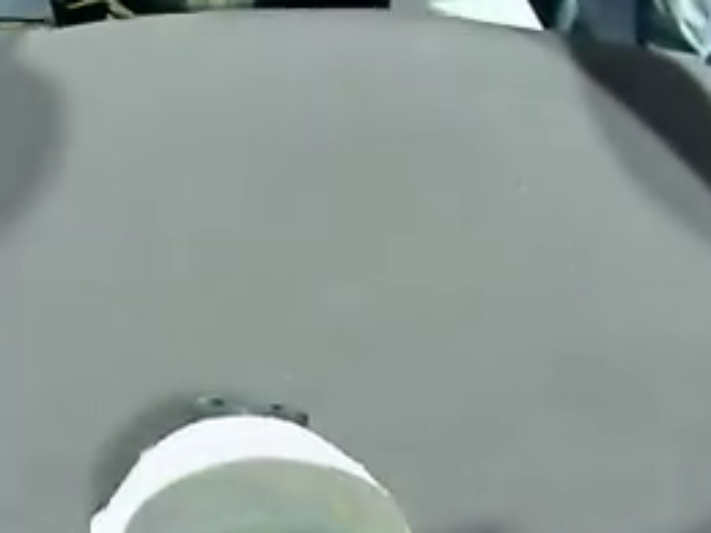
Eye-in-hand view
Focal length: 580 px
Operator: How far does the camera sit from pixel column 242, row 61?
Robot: 27.8 centimetres
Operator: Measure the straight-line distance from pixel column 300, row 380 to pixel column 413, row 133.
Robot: 13.3 centimetres
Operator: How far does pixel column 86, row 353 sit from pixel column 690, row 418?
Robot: 25.9 centimetres
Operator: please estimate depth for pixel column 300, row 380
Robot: 20.7 centimetres
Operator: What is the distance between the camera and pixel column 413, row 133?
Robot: 27.3 centimetres
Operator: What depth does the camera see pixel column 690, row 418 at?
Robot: 22.9 centimetres
